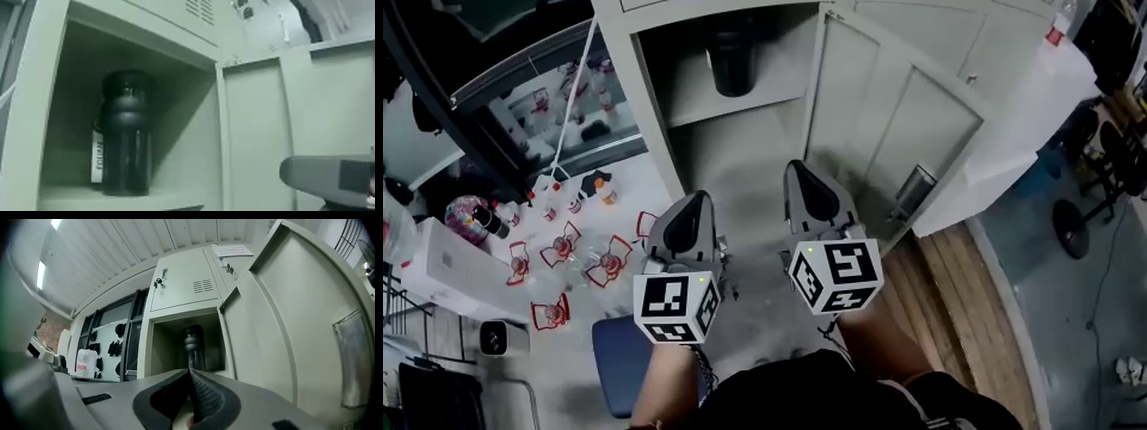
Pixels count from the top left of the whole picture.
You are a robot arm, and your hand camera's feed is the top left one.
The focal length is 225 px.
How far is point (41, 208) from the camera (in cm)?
20.4
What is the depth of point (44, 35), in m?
0.20
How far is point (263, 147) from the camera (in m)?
0.31
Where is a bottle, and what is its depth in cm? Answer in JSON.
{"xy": [123, 133], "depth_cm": 33.2}
